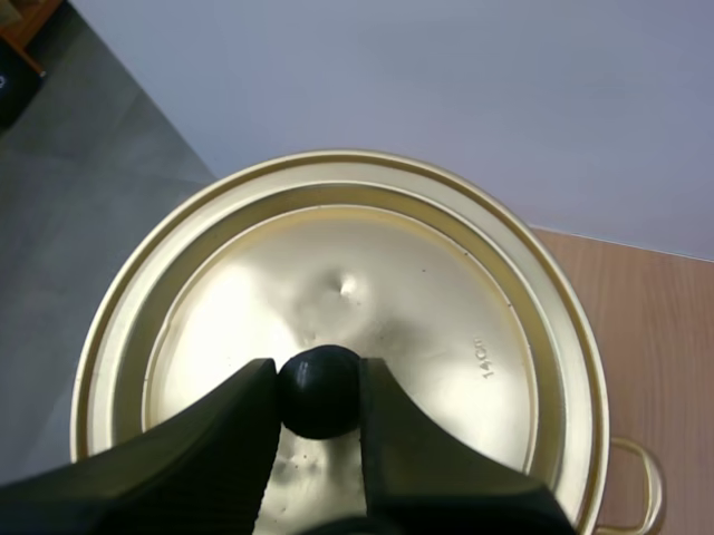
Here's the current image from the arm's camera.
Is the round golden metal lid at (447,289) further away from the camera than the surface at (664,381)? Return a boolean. False
